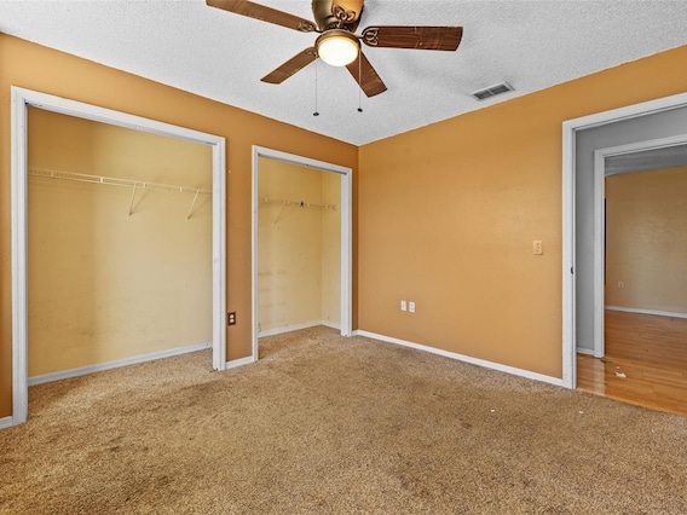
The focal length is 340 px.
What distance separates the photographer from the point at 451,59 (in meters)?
2.55

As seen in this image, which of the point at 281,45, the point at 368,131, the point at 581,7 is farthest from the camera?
the point at 368,131

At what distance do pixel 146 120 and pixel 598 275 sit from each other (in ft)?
15.5

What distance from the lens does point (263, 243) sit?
4.63 metres

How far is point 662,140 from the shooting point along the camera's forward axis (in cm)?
329

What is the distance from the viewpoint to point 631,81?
256 cm

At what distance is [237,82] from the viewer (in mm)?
2945

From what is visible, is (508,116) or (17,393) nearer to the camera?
(17,393)

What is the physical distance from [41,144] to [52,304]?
1404 mm

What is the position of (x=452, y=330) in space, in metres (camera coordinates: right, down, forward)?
(1.17, 0.78, 3.65)

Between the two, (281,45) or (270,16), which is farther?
(281,45)

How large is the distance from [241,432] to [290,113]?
295 cm

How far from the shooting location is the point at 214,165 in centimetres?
330

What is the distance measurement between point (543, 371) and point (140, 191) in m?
4.26

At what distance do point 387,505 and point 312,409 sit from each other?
104 cm

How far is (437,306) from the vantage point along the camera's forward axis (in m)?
3.80

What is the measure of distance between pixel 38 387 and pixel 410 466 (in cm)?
310

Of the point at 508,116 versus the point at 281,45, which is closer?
the point at 281,45

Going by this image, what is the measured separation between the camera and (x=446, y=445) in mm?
2009

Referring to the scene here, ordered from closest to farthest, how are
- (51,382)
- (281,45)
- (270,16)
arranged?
(270,16) → (281,45) → (51,382)

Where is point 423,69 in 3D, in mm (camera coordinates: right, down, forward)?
(630, -1473, 2684)

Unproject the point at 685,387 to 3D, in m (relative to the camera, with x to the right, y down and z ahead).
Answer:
(2.82, 1.07, 2.80)

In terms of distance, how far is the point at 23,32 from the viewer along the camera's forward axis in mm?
2286
